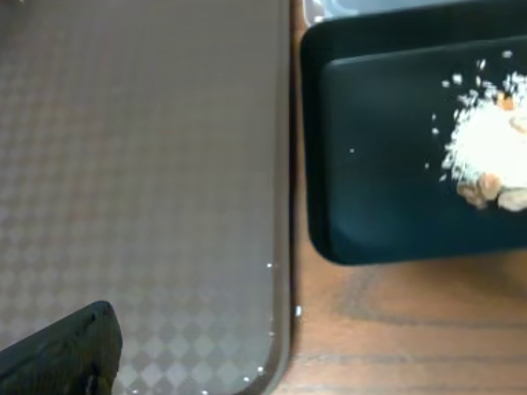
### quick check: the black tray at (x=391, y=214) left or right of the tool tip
Right, as far as I can tell.

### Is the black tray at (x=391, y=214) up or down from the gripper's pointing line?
Shift down.

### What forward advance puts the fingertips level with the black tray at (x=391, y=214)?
About 0.205 metres.

